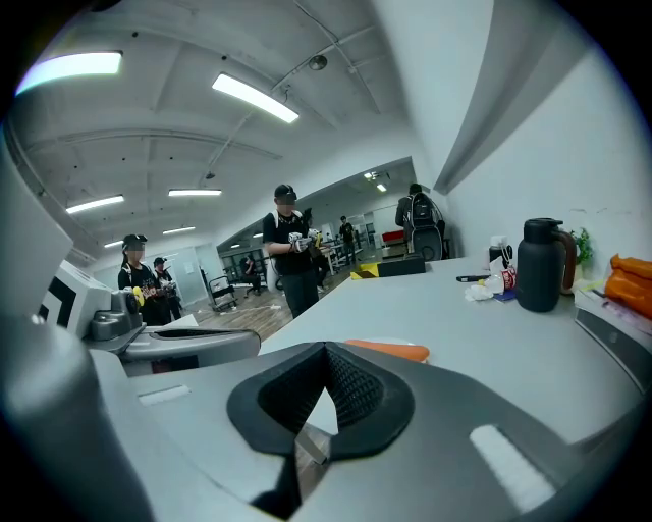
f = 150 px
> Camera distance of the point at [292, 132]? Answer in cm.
244.7 centimeters.
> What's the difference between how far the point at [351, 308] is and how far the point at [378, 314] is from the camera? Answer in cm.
9.4 centimeters.
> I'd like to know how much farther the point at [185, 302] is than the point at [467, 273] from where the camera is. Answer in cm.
332.8 centimeters.
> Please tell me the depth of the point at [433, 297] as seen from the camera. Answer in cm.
44.7 centimeters.
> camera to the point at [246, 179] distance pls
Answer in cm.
365.6 centimeters.
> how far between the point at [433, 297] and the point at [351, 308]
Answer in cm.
28.7 centimeters.
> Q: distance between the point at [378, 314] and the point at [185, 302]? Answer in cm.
590.5 centimeters.
